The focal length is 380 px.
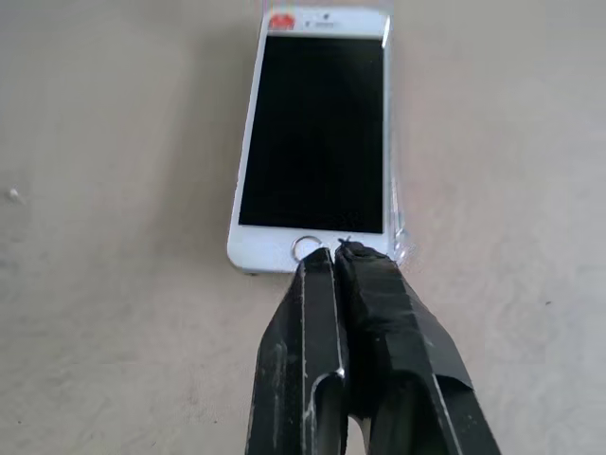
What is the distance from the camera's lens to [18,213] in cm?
14.7

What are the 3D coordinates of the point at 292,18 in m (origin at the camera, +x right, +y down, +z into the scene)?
(-0.003, -0.094, 0.167)

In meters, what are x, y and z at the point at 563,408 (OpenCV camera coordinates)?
(0.088, 0.060, 0.122)

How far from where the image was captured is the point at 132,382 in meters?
0.129

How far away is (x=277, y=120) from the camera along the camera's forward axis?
0.150 meters

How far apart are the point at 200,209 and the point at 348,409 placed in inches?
4.13

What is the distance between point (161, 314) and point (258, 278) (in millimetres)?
38

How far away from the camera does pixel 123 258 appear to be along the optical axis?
0.143 metres

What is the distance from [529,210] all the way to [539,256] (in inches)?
0.73

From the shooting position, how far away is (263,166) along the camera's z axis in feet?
0.469

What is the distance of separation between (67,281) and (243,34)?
0.132 m

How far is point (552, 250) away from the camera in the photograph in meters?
0.140

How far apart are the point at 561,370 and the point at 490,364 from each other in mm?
24

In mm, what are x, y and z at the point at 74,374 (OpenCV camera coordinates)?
(-79, 52, 130)

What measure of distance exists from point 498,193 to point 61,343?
0.577ft

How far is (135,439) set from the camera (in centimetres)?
12.2

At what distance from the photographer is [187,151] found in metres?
0.155

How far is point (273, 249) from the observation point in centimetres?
13.2
